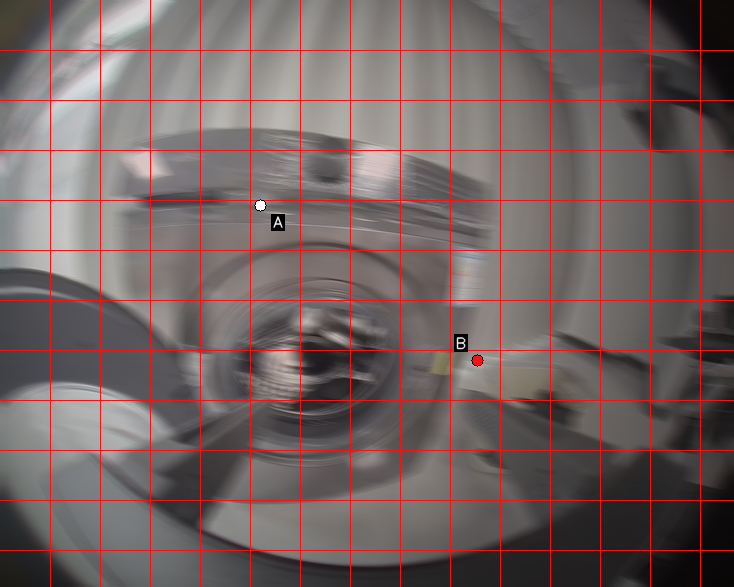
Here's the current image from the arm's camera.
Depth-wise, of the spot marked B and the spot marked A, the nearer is the spot marked A.
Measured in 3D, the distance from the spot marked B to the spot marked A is 140.2 centimeters.
